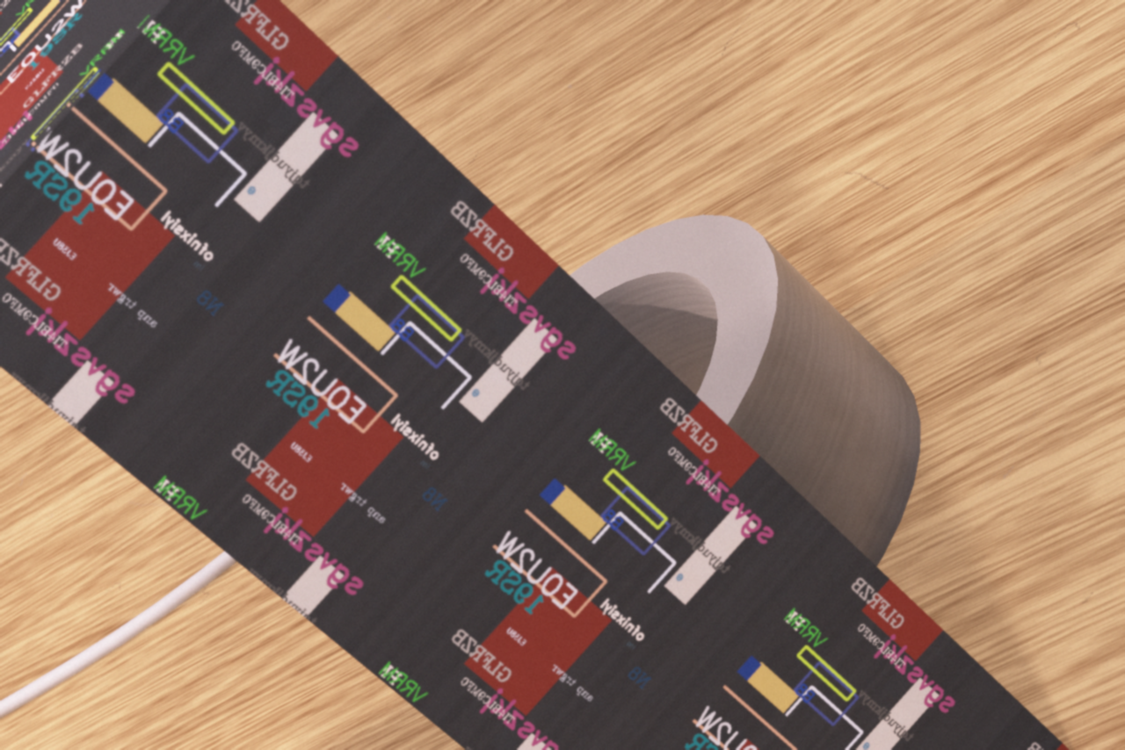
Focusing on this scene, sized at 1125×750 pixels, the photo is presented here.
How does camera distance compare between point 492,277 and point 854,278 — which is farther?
point 854,278

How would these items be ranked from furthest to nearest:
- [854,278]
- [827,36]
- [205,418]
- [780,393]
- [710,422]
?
[827,36] > [854,278] > [780,393] > [710,422] > [205,418]

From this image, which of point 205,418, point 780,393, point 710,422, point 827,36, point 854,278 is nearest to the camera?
point 205,418

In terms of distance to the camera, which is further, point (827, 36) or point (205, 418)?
point (827, 36)

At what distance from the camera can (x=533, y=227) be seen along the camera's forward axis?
831 millimetres

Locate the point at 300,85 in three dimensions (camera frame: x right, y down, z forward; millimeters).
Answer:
(-39, -43, 452)

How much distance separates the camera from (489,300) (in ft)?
1.55

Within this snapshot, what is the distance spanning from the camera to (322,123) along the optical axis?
0.46 meters

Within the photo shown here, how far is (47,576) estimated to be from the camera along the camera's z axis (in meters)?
0.91

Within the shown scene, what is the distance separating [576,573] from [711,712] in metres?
0.04

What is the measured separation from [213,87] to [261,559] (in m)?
0.07

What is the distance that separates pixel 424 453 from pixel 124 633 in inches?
14.91

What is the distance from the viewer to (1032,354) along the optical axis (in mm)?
627

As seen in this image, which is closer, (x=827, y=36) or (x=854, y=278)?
(x=854, y=278)

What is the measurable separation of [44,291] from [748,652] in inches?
5.36

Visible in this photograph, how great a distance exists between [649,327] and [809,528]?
0.17 meters

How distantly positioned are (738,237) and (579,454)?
0.540 feet

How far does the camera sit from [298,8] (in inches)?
42.50

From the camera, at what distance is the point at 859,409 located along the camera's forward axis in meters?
0.62

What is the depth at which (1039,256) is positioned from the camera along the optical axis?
25.54 inches

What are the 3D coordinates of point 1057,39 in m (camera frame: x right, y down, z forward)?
(0.114, -0.077, 0.701)

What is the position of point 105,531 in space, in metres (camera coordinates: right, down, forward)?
(-0.135, 0.046, 0.900)

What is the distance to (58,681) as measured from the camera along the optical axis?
85.1 centimetres
